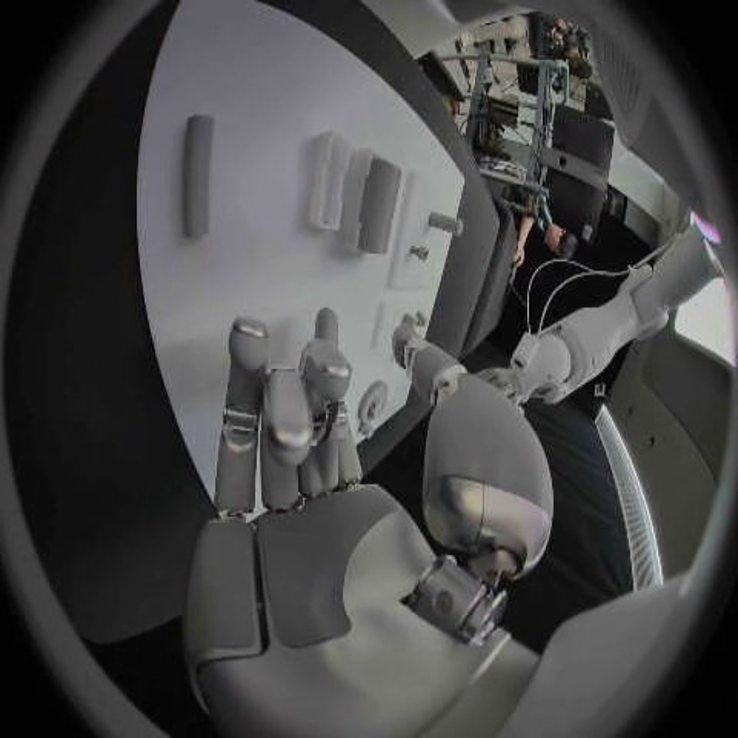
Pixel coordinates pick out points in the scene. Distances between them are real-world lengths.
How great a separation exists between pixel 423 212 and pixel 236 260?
21.8cm

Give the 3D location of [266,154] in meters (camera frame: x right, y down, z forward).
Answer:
(-0.062, -0.109, 0.096)

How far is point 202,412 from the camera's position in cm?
13.1

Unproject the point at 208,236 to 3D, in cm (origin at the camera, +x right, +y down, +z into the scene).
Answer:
(-9.5, -6.5, 9.5)

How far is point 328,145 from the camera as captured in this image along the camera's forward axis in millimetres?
119

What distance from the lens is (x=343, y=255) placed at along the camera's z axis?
6.80 inches

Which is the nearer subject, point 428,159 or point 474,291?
point 428,159

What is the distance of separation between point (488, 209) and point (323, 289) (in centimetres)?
50.8

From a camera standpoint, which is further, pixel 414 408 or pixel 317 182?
pixel 414 408

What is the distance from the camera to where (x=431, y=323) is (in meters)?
0.396

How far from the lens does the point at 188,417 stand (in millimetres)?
123

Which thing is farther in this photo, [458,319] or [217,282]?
[458,319]

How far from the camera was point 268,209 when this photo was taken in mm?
114

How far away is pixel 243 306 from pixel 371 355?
16.9 centimetres

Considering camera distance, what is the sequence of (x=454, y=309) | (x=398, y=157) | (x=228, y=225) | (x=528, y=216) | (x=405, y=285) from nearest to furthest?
(x=228, y=225) → (x=398, y=157) → (x=405, y=285) → (x=454, y=309) → (x=528, y=216)

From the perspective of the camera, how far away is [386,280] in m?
0.230

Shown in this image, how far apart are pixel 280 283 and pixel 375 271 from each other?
0.107 m

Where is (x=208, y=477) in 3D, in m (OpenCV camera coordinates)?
(-0.146, 0.083, 0.151)

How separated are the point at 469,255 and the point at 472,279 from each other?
0.100 meters

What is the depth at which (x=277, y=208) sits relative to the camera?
0.387 ft

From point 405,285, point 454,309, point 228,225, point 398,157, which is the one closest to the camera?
point 228,225

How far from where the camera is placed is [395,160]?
0.166m

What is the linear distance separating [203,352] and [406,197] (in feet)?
0.746
